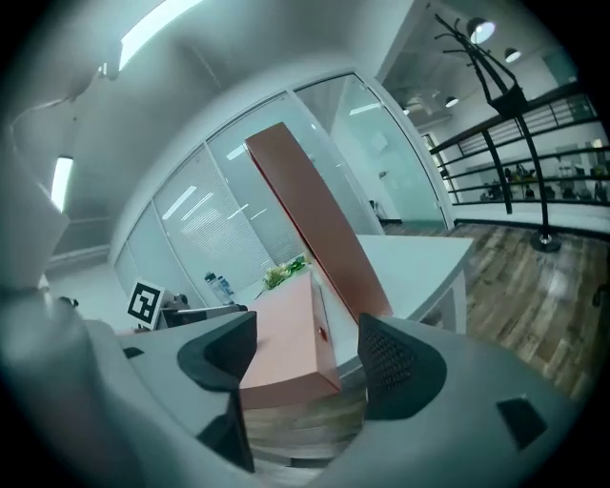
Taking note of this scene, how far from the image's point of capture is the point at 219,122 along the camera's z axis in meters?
1.246

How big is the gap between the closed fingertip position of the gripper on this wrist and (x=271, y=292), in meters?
0.607

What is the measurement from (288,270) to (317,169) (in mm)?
1074

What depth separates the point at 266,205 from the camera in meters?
1.379

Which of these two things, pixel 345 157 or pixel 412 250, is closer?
pixel 412 250

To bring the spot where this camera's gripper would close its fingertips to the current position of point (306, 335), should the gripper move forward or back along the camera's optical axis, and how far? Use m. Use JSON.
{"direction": "forward", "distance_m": 0.071}

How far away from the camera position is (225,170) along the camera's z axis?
1328 millimetres

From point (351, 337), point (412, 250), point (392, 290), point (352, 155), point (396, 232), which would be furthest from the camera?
point (352, 155)

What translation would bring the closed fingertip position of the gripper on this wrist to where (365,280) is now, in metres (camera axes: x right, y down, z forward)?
(0.089, -0.003, 0.071)

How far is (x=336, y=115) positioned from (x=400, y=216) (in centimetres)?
215.7

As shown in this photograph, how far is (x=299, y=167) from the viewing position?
0.159 metres

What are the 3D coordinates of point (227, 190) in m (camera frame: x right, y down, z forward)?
(-0.798, -0.555, 1.357)

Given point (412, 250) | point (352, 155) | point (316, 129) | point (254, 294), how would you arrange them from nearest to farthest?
point (412, 250) < point (254, 294) < point (316, 129) < point (352, 155)

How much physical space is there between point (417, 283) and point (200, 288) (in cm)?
204.0

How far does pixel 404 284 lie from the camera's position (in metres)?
0.228

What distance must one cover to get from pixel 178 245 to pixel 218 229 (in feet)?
2.188

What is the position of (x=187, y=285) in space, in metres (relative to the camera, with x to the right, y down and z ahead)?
(-1.504, 0.551, 1.525)

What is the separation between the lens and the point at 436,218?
1.480m

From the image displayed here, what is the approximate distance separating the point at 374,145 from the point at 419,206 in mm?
1131

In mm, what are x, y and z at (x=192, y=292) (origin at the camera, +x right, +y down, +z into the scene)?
(-1442, 637, 1536)

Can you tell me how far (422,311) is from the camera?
0.169 metres

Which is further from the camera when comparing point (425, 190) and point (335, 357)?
point (425, 190)

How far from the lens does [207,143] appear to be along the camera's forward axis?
128.0 centimetres

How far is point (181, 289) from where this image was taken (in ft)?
5.050

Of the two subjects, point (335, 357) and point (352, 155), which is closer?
point (335, 357)

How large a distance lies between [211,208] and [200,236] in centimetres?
35.3

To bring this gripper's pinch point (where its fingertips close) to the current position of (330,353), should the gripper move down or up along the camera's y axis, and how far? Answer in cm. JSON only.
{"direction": "down", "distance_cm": 10.4}
